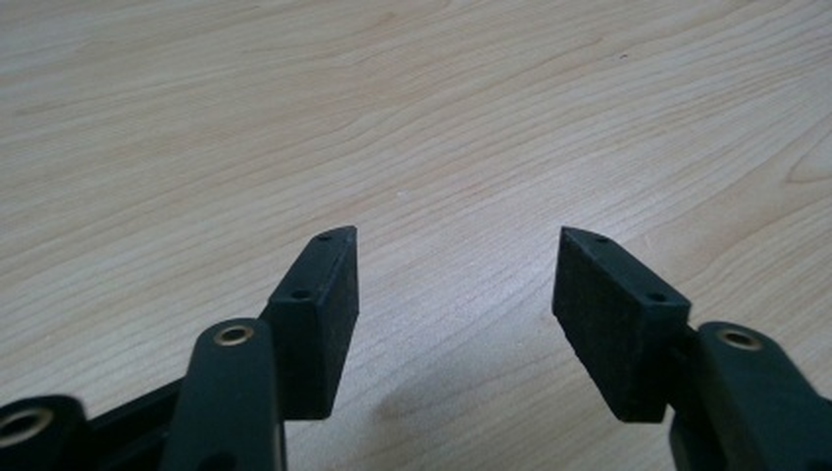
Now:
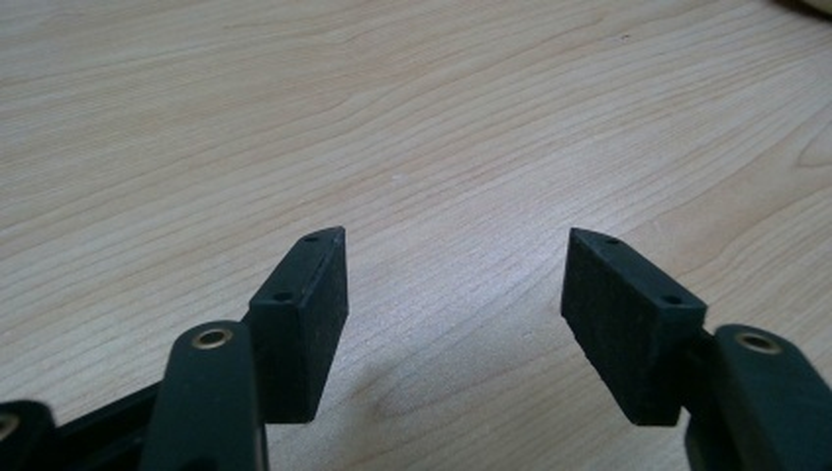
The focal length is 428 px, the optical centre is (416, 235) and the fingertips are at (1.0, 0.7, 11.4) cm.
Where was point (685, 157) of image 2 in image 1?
[677, 174]
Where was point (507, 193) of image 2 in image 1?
[505, 208]
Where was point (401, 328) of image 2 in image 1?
[402, 336]
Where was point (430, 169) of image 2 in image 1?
[433, 186]
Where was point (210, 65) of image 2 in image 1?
[229, 89]
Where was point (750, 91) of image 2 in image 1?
[743, 108]
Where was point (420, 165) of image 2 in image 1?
[424, 182]
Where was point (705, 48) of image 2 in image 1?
[701, 67]
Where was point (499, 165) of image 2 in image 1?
[498, 182]
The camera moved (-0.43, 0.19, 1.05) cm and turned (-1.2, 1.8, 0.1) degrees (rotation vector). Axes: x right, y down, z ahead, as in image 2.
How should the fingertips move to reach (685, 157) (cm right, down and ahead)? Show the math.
Match in image 1: (677, 174)
Lens distortion: small
Without the rotation = (677, 174) rotated by (1.2, -1.8, -0.1) degrees = (660, 166)
Disparity in x = 660 − 685 = -25 px
Pixels from centre = 660 − 416 = 244 px
Depth = (focal length × move right − pixels from centre × move ahead) ÷ disparity = (428 × (-0.43) − 244 × 1.05) ÷ (-25) = (-184.04 − 256.2) ÷ (-25) = -440.24 ÷ (-25) = 17.6 cm
Right of the camera = (x − centre x) × depth ÷ focal length = (685 − 416) × 17.6 ÷ 428 = 11.1 cm
Down from the camera = (y − centre y) × depth ÷ focal length = (157 − 235) × 17.6 ÷ 428 = -3.2 cm
Offset = (right, down, depth) − fingertips = (11.1, -3.2, 17.6) − (1.0, 0.7, 11.4) = (10.1, -3.9, 6.2) cm
Between the fingers? no
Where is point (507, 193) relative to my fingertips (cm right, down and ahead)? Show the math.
Match in image 1: (505, 208)
Lens distortion: small
Without the rotation = (505, 208) rotated by (1.2, -1.8, -0.1) degrees = (491, 199)
Disparity in x = 491 − 507 = -16 px
Pixels from centre = 491 − 416 = 75 px
Depth = (focal length × move right − pixels from centre × move ahead) ÷ disparity = (428 × (-0.43) − 75 × 1.05) ÷ (-16) = (-184.04 − 78.75) ÷ (-16) = -262.79 ÷ (-16) = 16.4 cm
Right of the camera = (x − centre x) × depth ÷ focal length = (507 − 416) × 16.4 ÷ 428 = 3.5 cm
Down from the camera = (y − centre y) × depth ÷ focal length = (193 − 235) × 16.4 ÷ 428 = -1.6 cm
Offset = (right, down, depth) − fingertips = (3.5, -1.6, 16.4) − (1.0, 0.7, 11.4) = (2.5, -2.3, 5.0) cm
Between the fingers? no
